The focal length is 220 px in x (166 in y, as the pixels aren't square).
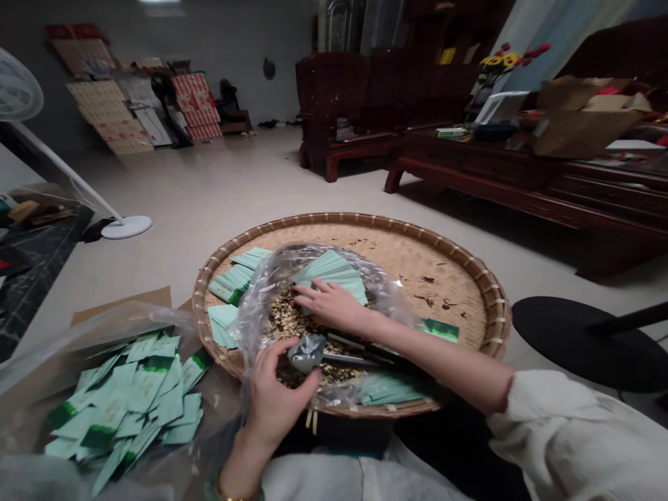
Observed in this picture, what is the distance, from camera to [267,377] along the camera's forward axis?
25.3cm

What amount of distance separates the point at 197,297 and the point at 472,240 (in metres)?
1.965

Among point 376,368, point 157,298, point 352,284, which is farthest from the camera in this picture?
point 157,298

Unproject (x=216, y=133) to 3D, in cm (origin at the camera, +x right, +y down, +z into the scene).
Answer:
(-226.4, -300.8, 382.2)

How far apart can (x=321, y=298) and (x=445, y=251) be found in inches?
17.15

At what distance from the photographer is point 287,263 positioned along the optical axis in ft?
1.473

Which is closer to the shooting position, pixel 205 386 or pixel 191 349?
pixel 205 386

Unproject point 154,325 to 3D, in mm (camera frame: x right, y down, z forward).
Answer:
(-449, 252, 469)

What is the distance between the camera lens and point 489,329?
1.536ft

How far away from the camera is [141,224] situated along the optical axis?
140.1cm

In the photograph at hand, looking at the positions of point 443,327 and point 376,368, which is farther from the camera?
point 443,327

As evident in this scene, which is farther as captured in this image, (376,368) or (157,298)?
(157,298)

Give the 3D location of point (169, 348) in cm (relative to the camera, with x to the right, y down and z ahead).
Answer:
(-39.4, 31.6, 45.5)

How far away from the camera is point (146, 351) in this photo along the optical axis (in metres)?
0.458

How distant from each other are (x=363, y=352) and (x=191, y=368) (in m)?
0.362

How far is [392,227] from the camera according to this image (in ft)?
2.443

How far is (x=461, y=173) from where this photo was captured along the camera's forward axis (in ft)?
4.523

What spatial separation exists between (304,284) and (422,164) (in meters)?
1.509

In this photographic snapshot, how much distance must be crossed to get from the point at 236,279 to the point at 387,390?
0.416 metres

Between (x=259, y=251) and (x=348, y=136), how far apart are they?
1759 millimetres

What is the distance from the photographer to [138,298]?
557mm

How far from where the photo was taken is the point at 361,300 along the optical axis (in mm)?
445

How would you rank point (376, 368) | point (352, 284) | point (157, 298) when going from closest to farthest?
point (376, 368)
point (352, 284)
point (157, 298)
